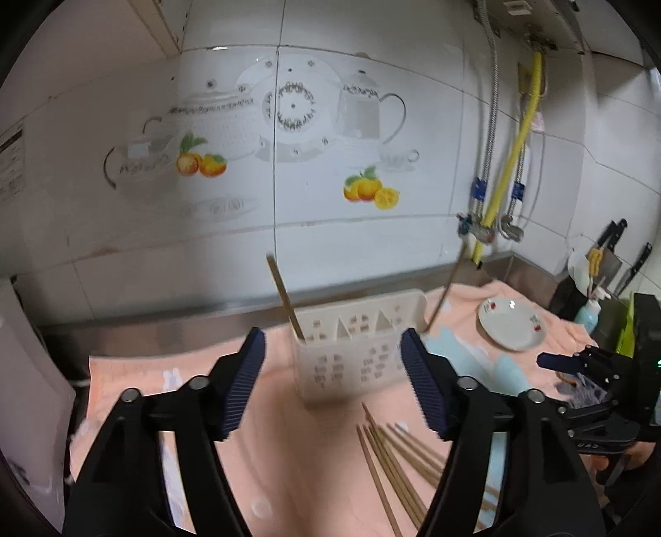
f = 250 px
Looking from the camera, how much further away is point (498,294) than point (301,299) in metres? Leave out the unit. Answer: 0.162
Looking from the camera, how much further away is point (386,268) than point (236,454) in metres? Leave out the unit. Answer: 0.206
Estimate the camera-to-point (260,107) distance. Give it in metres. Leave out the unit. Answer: 0.256
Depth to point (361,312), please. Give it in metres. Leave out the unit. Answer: 0.346
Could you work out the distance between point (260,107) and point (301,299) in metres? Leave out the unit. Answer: 0.277
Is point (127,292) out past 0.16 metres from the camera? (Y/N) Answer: Y.
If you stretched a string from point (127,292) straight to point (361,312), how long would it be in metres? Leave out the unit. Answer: 0.350
